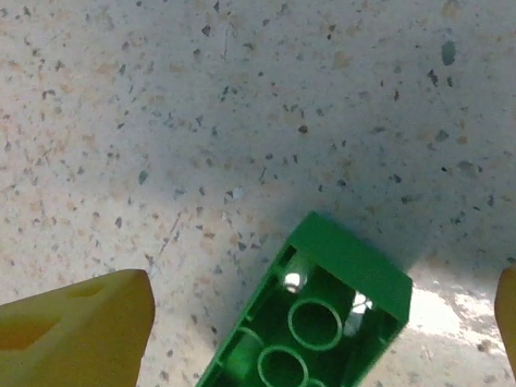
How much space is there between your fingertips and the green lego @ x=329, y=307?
6 mm.
